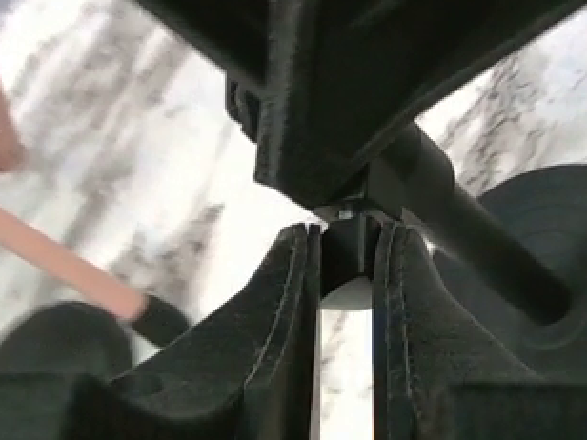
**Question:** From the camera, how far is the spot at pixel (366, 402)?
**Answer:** 294 mm.

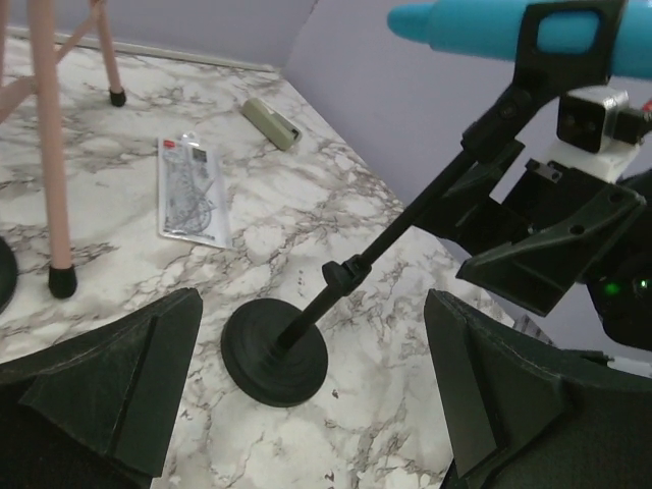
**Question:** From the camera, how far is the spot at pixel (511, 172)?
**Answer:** 699 mm.

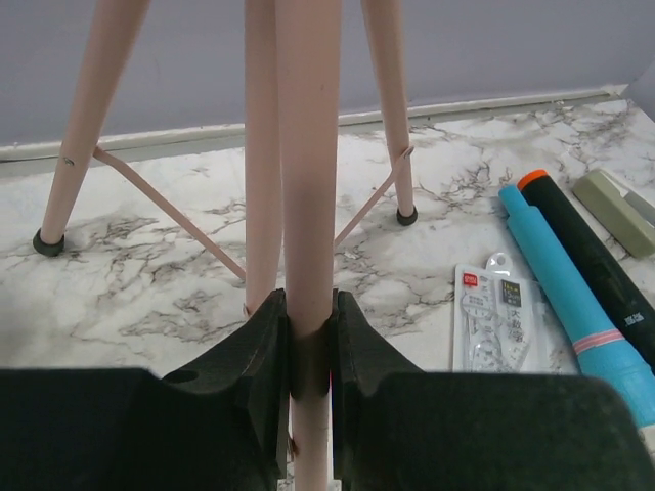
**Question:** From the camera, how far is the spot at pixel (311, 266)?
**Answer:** 104 mm.

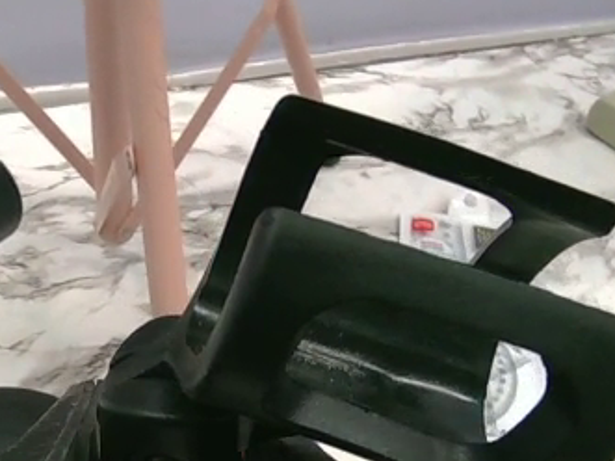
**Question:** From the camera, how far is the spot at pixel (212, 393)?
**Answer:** 89 mm.

